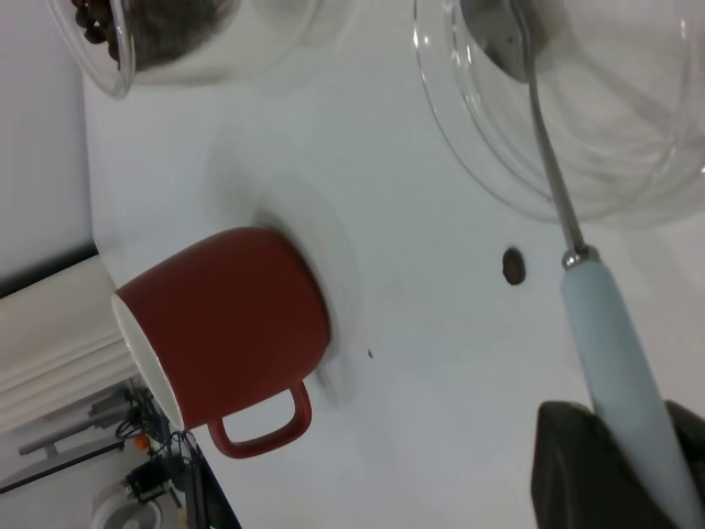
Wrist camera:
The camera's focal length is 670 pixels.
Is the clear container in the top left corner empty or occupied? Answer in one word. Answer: Occupied
Set the gripper width for the red cup at (238, 326): how wide is it, in m? Leave out the unit. Answer: 0.107
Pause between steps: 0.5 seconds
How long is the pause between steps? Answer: 0.5 seconds
Out of the pale blue handle at (618, 365) and the red cup at (238, 326), which one is the farther away? Answer: red cup
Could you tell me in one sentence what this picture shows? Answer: A dark gripper holds a metal spoon over a clear glass dish on a white table, with a mug and a glass container of dark beans nearby.
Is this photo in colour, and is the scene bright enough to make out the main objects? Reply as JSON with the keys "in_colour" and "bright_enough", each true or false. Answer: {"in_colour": true, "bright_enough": true}
